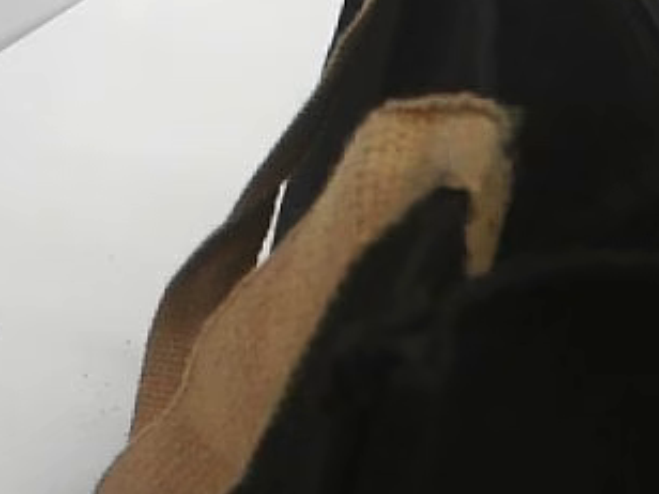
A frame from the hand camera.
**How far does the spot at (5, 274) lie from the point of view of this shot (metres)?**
about 0.409 metres

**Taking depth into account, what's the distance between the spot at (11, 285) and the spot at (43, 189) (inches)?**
about 3.0 inches

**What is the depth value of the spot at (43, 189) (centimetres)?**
about 46.9 centimetres

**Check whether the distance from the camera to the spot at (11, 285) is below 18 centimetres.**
no

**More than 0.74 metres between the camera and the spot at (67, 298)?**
no

